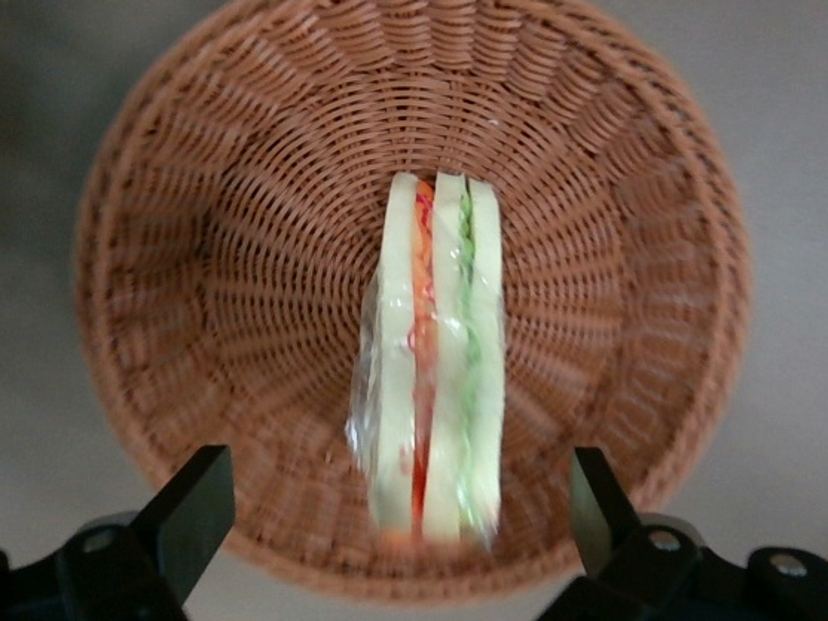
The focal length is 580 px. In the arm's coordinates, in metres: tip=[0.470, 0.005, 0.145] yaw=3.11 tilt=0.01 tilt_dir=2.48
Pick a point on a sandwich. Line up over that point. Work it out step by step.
Sandwich: pixel (436, 355)
Spot straight below the gripper: (414, 383)
Error right in the picture ≈ 0.009 m
Error up in the picture ≈ 0.008 m
Picture right, in the arm's axes = (cos(yaw), sin(yaw)) = (cos(3.11), sin(3.11)) = (-1.000, 0.032)
Picture up, in the arm's axes = (-sin(yaw), cos(yaw)) = (-0.032, -1.000)
Move = error right × picture right + error up × picture up = 0.009 × (-1.000, 0.032) + 0.008 × (-0.032, -1.000) = (-0.009, -0.008) m
Goal = tip + move = (0.470, 0.005) + (-0.009, -0.008) = (0.461, -0.003) m
Distance to move = √((-0.009)² + (-0.008)²) = 0.012 m
Lined up to begin with (within 0.02 m)? 0.012 < 0.02, so yes
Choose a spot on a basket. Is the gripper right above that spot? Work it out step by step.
Basket: pixel (222, 250)
Spot straight below the gripper: (414, 383)
Error right in the picture ≈ -0.098 m
Error up in the picture ≈ 0.043 m
Picture right, in the arm's axes = (cos(yaw), sin(yaw)) = (cos(3.11), sin(3.11)) = (-1.000, 0.032)
Picture up, in the arm's axes = (-sin(yaw), cos(yaw)) = (-0.032, -1.000)
Move = error right × picture right + error up × picture up = -0.098 × (-1.000, 0.032) + 0.043 × (-0.032, -1.000) = (0.097, -0.046) m
Goal = tip + move = (0.470, 0.005) + (0.097, -0.046) = (0.567, -0.041) m
Distance to move = √(0.097² + (-0.046)²) = 0.107 m
Lined up (within 0.02 m)? 0.107 ≥ 0.02, so no
